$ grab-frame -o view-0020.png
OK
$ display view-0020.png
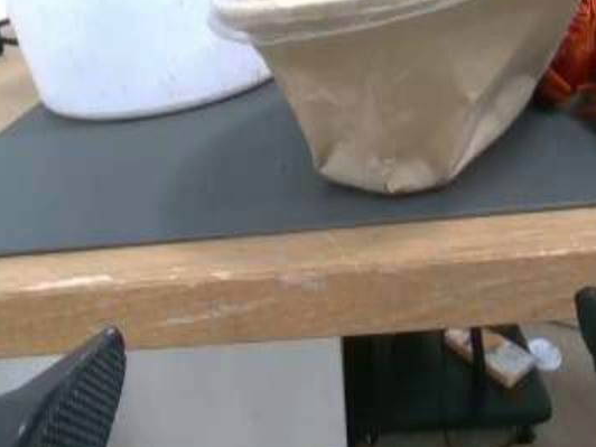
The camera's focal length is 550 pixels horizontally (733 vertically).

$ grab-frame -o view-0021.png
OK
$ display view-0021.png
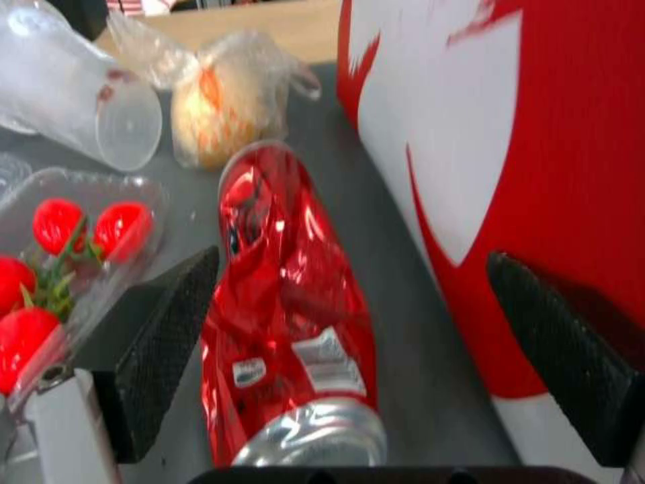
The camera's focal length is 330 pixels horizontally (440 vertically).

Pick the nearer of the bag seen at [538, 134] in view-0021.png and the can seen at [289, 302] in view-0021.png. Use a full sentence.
The nearer to the camera, of the bag seen at [538, 134] in view-0021.png and the can seen at [289, 302] in view-0021.png, is the bag.
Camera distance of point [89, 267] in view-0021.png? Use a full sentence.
Point [89, 267] in view-0021.png appears at a camera distance of 0.19 m.
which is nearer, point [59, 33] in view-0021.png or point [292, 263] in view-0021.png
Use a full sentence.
For point [59, 33] in view-0021.png versus point [292, 263] in view-0021.png, closer to the camera is point [292, 263] in view-0021.png.
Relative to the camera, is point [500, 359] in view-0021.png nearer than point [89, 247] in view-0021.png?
Yes.
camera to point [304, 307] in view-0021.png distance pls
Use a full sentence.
The distance from the camera to point [304, 307] in view-0021.png comes out to 0.14 m.
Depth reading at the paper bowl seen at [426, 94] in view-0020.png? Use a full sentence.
Looking through the camera, the paper bowl seen at [426, 94] in view-0020.png is about 0.18 m away.
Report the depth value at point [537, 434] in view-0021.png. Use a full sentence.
The distance between the lens and point [537, 434] in view-0021.png is 0.11 m.
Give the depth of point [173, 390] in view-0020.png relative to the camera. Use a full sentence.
From the lens, point [173, 390] in view-0020.png is about 1.09 m away.
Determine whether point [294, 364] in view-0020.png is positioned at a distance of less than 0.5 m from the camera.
No.
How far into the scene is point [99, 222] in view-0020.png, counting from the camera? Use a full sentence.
Point [99, 222] in view-0020.png has a depth from the camera of 0.23 m.
